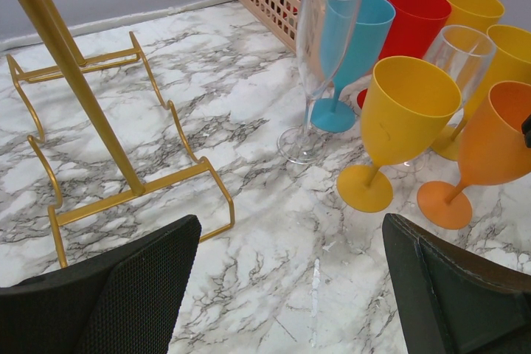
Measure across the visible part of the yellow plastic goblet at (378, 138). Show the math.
True span: about 18.2 cm
Opposite edges: (339, 193), (432, 65)
Apparent span = sqrt((432 - 339)^2 + (193 - 65)^2) = 158 px
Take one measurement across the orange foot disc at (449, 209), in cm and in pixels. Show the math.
True span: about 7.4 cm
Opposite edges: (421, 186), (467, 224)
Apparent span = sqrt((467 - 421)^2 + (224 - 186)^2) = 60 px
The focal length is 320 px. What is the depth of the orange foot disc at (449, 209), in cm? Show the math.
Depth = focal length * true span / apparent span = 320 * 7.4 / 60 = 39.5 cm
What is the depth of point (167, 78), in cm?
49.2
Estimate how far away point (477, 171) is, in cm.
32.0
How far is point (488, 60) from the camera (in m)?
0.313
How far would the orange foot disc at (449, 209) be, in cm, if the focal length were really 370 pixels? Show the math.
Depth = focal length * true span / apparent span = 370 * 7.4 / 60 = 45.6 cm
